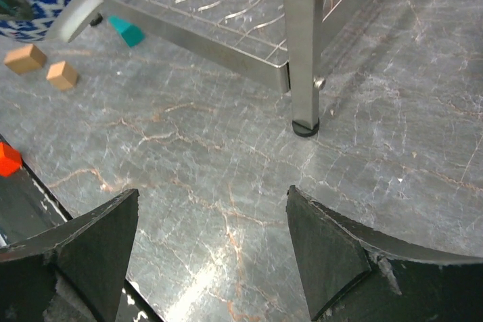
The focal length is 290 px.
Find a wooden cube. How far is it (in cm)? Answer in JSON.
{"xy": [26, 59], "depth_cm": 43.0}
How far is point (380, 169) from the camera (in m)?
0.226
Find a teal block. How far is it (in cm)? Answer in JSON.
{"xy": [131, 34], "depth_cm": 38.3}
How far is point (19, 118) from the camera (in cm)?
40.1
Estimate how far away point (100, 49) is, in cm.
41.7
